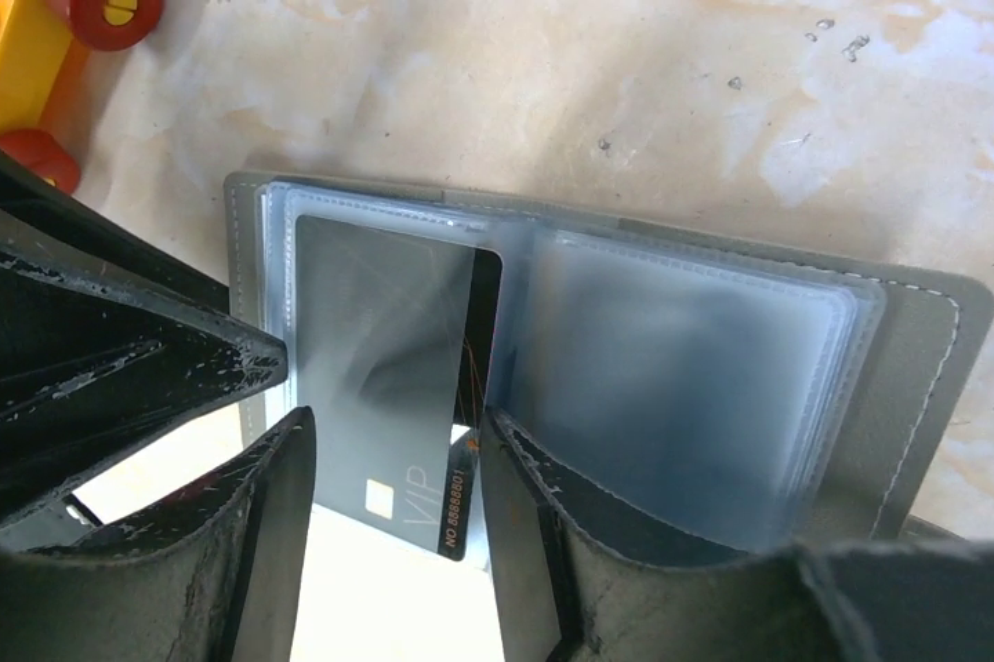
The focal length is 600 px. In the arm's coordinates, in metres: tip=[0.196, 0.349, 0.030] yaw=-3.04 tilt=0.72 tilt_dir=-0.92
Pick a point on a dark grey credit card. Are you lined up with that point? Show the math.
Dark grey credit card: pixel (378, 331)
Spot straight below the gripper: (400, 414)
Error right in the image ~ -0.006 m
Error up in the image ~ 0.021 m
Image right, in the arm's axes = (cos(yaw), sin(yaw)) = (cos(-3.04), sin(-3.04)) = (-0.995, -0.101)
Image up, in the arm's axes = (-sin(yaw), cos(yaw)) = (0.101, -0.995)
Move = error right * image right + error up * image up = -0.006 * (-0.995, -0.101) + 0.021 * (0.101, -0.995) = (0.008, -0.020) m
Target = tip + move = (0.196, 0.349) + (0.008, -0.020) = (0.204, 0.329) m
Length of the move = sqrt(0.008**2 + (-0.020)**2) = 0.022 m
Lined up (within 0.02 m)? 0.022 >= 0.02, so no
